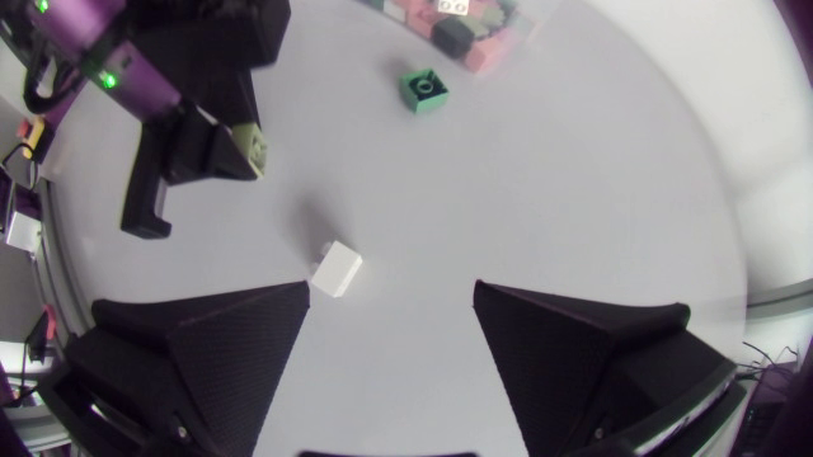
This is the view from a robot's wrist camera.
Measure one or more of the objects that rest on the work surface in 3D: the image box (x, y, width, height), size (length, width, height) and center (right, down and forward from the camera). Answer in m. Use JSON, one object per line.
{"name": "green toy brick", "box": [399, 69, 49, 44], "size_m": [0.037, 0.036, 0.022], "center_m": [0.015, -0.117, 0.233]}

